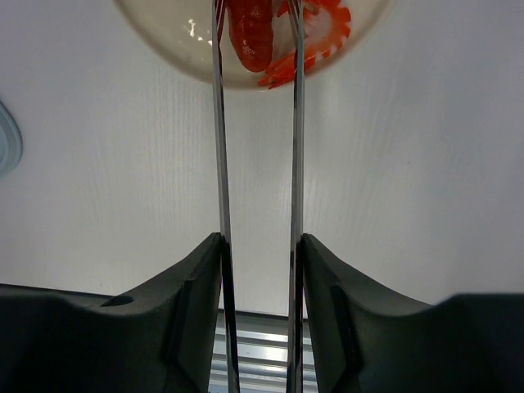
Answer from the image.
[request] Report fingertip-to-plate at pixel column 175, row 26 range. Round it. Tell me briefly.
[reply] 17 centimetres away.
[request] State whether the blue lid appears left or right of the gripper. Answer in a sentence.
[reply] I'd say left.
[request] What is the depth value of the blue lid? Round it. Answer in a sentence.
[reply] It's roughly 26 centimetres from the lens.
